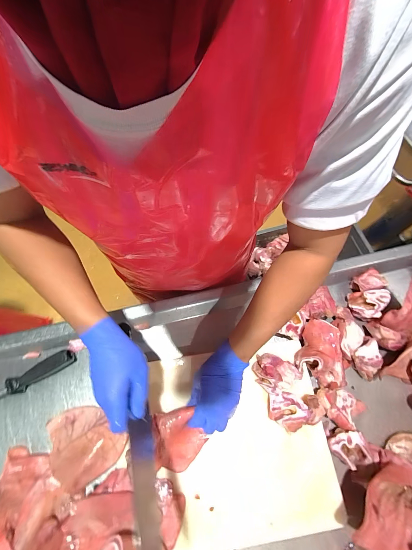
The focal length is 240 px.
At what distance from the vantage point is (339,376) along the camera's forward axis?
44.5 centimetres

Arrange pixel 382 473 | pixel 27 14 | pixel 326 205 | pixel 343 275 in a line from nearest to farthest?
1. pixel 27 14
2. pixel 326 205
3. pixel 382 473
4. pixel 343 275

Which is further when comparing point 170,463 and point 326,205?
point 170,463

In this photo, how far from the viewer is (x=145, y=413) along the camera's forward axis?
0.342m

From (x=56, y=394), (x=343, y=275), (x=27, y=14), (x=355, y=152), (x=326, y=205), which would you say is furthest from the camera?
(x=343, y=275)

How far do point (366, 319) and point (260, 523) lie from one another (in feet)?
1.385

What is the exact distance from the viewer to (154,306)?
50.8 centimetres

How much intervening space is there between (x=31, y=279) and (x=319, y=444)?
545 mm

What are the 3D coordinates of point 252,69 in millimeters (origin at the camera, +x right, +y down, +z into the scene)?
(29, -130, 149)

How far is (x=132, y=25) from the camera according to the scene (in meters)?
0.116

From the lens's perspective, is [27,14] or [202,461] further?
[202,461]

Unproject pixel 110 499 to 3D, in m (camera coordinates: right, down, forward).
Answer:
(-0.150, 0.353, 0.371)

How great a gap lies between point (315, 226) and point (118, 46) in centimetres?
25.6

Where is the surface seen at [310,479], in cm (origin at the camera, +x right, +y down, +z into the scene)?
(17.9, 34.9, 40.5)

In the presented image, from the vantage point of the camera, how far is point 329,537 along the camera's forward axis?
0.396 m

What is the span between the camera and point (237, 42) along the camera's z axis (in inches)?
5.44

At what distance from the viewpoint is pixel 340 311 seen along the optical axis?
1.654 ft

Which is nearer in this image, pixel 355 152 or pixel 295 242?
pixel 355 152

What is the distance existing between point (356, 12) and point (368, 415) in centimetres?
58.5

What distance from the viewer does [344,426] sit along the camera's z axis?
0.427 meters

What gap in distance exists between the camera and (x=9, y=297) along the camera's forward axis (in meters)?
1.285

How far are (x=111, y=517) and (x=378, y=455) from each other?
0.455 metres

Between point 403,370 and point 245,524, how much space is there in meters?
0.408
